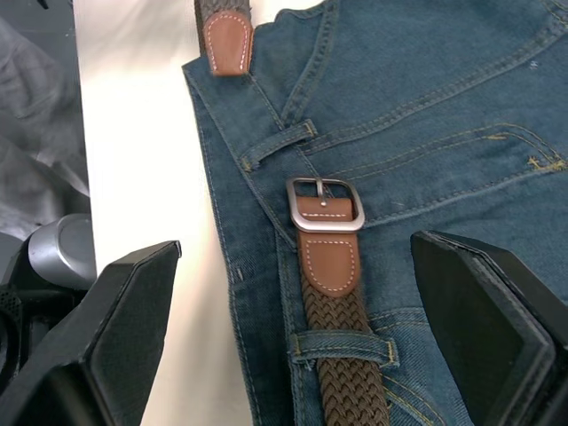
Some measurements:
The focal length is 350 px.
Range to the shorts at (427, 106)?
Around 23.7 centimeters
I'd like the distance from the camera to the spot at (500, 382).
Around 6.2 centimeters
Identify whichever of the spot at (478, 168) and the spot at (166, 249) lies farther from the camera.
The spot at (478, 168)
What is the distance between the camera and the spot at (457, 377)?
Around 7.5 centimeters
